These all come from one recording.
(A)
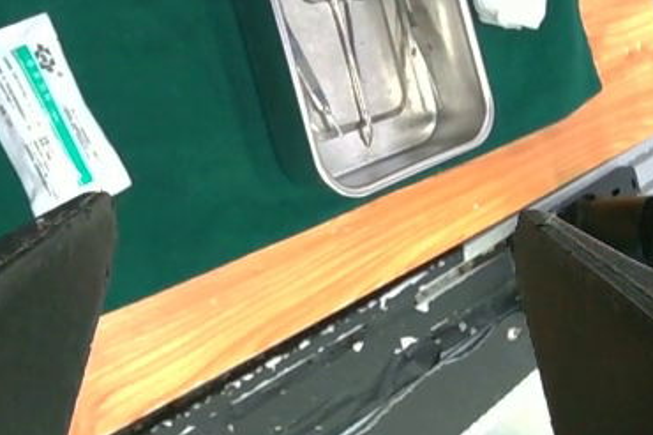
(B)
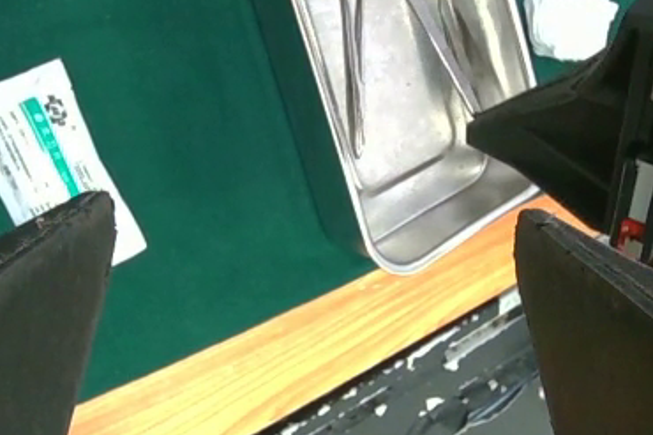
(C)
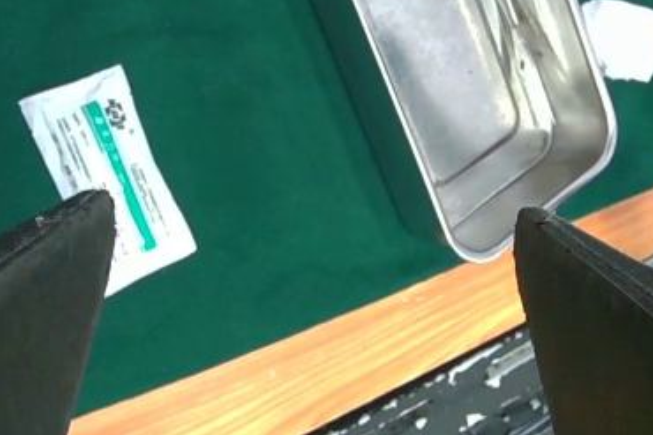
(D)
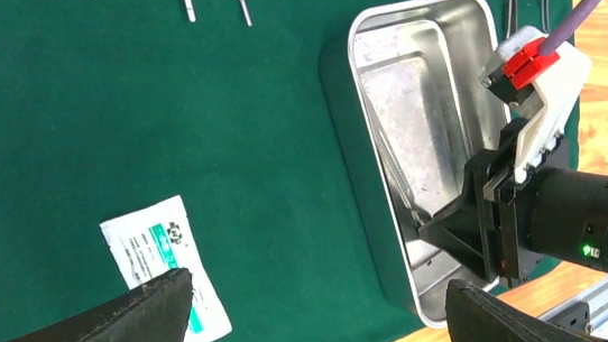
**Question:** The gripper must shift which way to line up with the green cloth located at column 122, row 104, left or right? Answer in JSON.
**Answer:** {"value": "left"}

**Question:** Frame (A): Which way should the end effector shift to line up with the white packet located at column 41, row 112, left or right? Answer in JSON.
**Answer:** {"value": "left"}

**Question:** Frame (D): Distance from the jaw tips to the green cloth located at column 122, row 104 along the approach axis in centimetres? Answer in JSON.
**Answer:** {"value_cm": 12.4}

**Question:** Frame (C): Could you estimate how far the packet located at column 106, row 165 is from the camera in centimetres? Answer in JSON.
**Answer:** {"value_cm": 30.6}

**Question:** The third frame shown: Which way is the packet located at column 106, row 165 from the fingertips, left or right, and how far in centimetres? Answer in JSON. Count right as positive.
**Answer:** {"right_cm": -9.4}

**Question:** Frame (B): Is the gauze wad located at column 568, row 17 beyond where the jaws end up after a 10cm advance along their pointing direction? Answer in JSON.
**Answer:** {"value": true}

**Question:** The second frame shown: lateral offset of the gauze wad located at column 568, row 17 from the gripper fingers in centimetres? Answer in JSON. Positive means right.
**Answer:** {"right_cm": 17.5}

